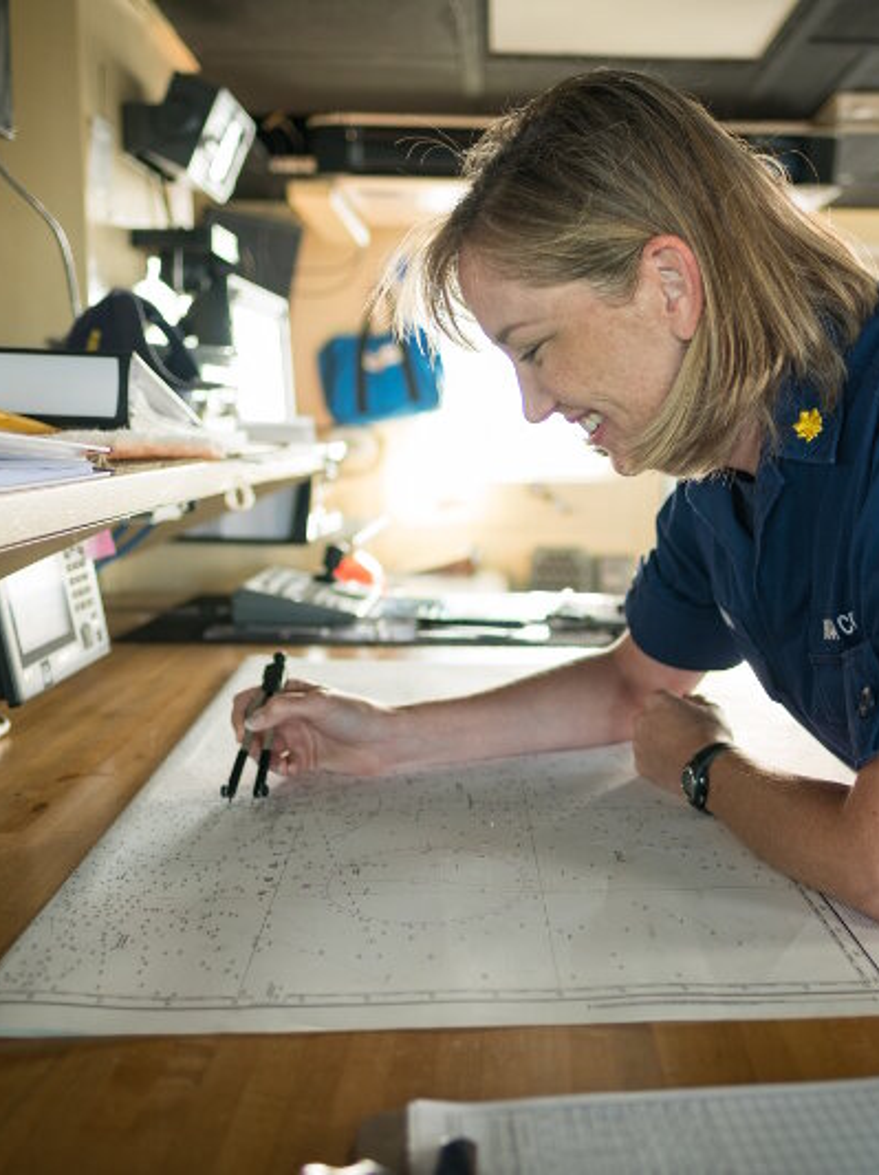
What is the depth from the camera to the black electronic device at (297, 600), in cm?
202.5
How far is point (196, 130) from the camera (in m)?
2.242
